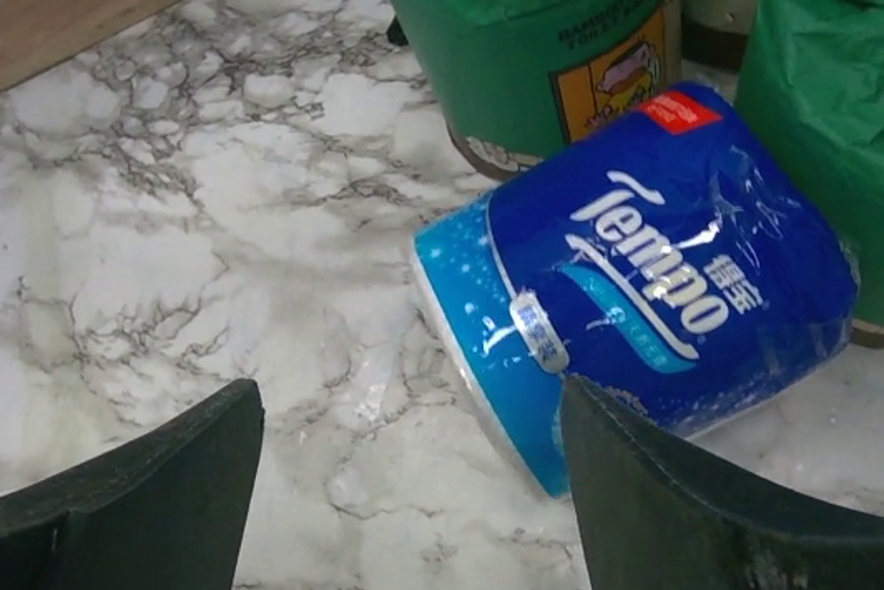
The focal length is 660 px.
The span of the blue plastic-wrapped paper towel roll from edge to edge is 10.6 cm.
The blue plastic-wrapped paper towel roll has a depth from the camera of 18.1 cm.
